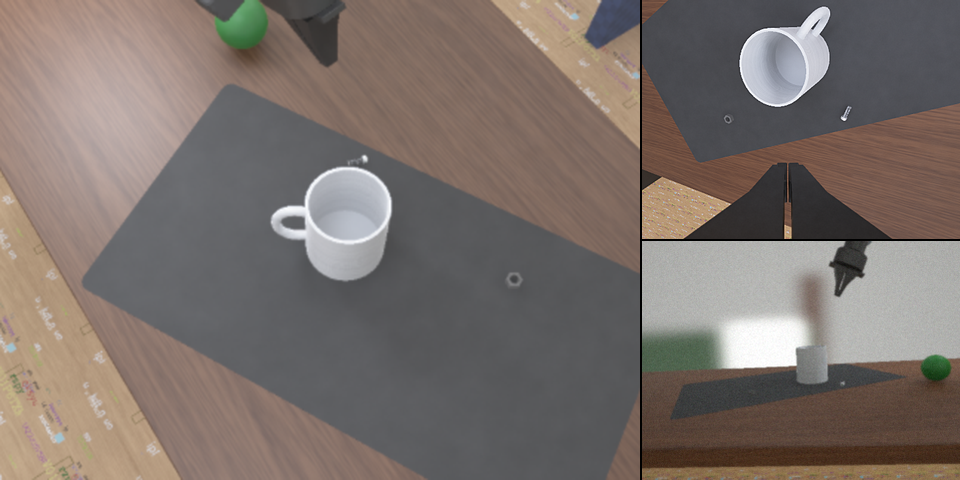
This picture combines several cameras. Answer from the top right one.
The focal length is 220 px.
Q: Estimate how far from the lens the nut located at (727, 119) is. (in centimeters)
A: 42.4 centimeters
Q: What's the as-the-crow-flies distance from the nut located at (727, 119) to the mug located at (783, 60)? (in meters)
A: 0.175 meters
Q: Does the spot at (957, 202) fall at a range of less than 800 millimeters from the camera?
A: Yes
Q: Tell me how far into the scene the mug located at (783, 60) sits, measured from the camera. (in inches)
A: 13.3 inches
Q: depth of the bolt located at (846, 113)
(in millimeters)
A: 332 millimeters
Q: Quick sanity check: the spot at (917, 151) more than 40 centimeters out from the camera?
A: No
